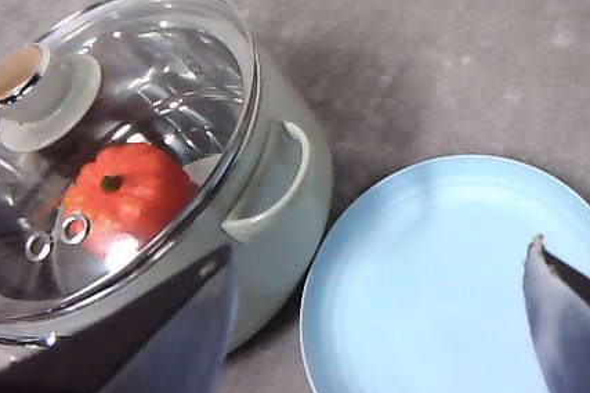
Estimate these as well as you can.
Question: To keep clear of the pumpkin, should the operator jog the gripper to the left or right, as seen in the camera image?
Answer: right

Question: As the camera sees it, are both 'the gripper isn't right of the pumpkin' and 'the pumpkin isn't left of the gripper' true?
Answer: no

